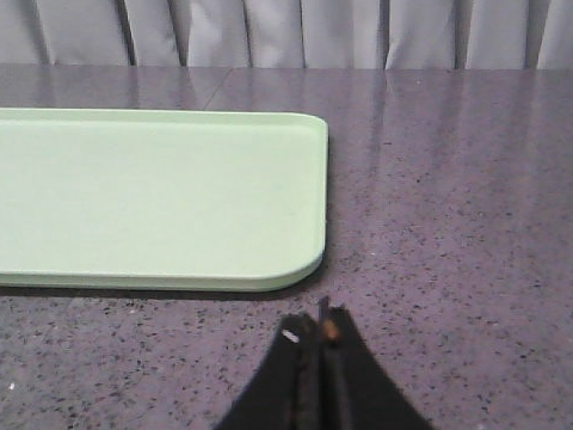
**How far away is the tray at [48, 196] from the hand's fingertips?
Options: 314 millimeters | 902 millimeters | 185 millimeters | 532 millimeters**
314 millimeters

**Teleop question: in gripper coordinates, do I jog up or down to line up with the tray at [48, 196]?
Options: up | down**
down

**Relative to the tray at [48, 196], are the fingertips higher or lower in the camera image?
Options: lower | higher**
lower

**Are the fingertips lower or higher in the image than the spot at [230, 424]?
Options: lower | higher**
higher

